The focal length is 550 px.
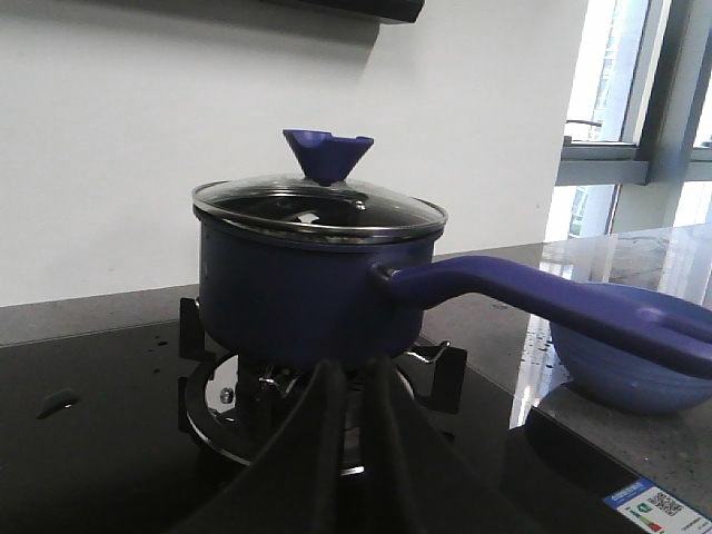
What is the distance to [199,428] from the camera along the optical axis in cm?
35.5

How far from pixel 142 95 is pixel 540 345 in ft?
1.495

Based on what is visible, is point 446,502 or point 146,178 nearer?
point 446,502

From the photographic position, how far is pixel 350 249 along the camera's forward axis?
299 mm

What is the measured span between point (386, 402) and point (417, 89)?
65.3 cm

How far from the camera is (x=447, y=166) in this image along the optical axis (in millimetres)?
763

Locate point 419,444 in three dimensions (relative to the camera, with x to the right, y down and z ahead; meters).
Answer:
(0.009, 0.029, 0.081)

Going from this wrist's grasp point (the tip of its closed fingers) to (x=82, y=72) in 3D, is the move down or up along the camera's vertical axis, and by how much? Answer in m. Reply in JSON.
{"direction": "up", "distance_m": 0.188}

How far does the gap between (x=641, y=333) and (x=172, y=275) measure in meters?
0.500

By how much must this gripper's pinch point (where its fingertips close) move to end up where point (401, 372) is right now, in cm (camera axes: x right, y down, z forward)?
(3.5, 6.7, 31.6)

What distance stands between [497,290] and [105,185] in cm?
42.6

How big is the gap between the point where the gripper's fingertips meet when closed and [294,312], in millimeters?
197

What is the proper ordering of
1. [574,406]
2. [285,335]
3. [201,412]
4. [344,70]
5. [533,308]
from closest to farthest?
1. [533,308]
2. [285,335]
3. [201,412]
4. [574,406]
5. [344,70]

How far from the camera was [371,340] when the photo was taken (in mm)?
321

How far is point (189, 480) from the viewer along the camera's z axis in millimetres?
322

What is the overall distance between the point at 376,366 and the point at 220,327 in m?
0.244

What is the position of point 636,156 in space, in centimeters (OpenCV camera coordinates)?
(84.5, -26.7, 167.0)

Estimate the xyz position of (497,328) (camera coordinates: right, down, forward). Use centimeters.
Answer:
(14.7, 8.7, 57.1)

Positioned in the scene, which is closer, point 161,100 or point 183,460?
point 183,460

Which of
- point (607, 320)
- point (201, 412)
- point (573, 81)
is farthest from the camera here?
point (573, 81)

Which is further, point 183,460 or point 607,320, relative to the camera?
point 183,460

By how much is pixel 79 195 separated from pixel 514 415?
1.425 ft

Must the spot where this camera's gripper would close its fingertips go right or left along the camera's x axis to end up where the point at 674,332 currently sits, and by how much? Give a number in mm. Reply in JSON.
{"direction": "right", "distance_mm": 113}

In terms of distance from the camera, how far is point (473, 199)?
80.8cm

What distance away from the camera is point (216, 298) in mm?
334

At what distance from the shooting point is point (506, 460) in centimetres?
36.5

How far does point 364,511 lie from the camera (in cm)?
31.1
